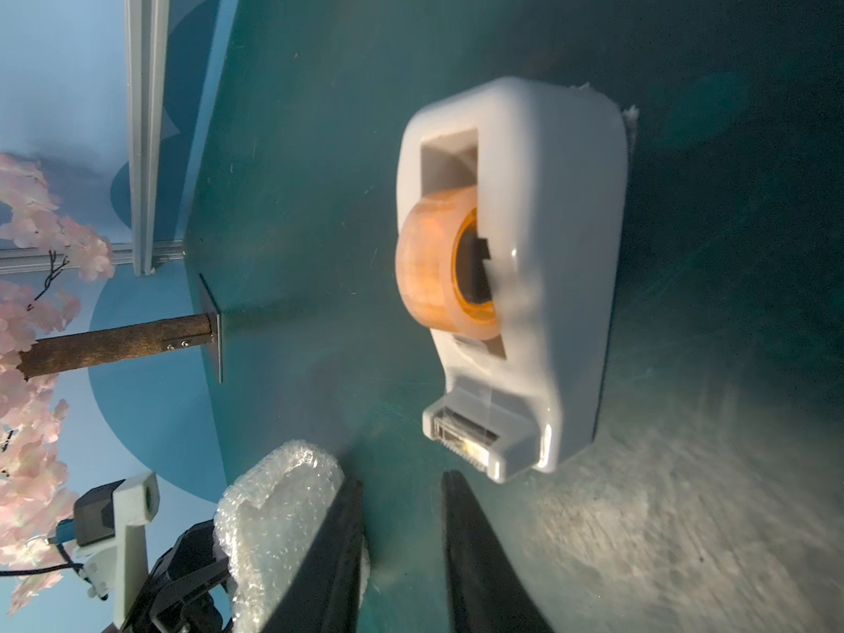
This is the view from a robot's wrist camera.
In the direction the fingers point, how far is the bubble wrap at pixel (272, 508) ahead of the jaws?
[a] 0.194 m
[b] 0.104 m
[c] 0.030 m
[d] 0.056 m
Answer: b
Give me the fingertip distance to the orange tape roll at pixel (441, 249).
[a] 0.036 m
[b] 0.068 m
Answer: b
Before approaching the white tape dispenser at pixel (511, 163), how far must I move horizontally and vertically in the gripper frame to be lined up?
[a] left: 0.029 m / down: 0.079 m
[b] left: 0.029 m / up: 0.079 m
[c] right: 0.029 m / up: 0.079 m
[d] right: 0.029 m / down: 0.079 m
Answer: c
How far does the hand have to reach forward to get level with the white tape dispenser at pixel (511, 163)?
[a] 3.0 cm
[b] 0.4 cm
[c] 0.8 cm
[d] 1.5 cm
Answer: a
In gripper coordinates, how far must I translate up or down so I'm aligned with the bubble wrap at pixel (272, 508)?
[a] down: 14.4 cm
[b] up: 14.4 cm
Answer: a
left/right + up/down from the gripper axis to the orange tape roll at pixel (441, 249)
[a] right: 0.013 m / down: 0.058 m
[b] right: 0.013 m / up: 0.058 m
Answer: b
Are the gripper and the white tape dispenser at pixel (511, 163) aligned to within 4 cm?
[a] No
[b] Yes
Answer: a
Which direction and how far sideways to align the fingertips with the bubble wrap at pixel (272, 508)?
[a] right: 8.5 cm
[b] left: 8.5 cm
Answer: b
